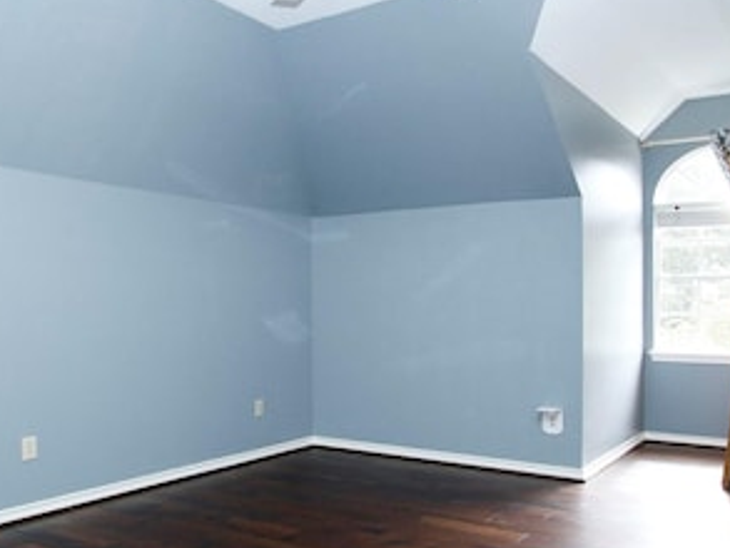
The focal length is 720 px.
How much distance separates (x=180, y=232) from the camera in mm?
4664

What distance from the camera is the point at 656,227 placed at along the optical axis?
19.4 feet

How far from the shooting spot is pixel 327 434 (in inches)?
221

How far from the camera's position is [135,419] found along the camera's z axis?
4.31m

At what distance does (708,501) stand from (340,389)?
105 inches

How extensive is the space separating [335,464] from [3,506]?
2.14 m

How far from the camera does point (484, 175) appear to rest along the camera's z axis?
4.76 meters

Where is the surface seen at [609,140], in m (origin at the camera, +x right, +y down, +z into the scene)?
(1.73, -0.94, 5.16)

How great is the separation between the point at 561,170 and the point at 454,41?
1.15 m

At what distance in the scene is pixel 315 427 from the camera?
5681 millimetres

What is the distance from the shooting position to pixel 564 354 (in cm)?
465

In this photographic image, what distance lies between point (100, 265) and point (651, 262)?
425 centimetres

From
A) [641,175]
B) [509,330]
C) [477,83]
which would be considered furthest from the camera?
[641,175]

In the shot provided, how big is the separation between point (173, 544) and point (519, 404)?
245cm

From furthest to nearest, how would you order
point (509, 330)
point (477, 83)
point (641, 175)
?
point (641, 175) → point (509, 330) → point (477, 83)

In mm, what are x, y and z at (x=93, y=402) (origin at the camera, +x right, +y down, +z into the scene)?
(-1551, 737, 4079)

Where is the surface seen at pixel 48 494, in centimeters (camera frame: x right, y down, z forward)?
(-171, 119, 383)

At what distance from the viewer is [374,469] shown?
15.9ft

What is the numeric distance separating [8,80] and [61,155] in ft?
1.86

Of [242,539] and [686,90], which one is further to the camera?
[686,90]

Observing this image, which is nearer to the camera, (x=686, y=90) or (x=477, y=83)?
(x=477, y=83)

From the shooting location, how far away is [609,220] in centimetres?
517

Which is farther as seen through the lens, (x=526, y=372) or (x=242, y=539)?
(x=526, y=372)
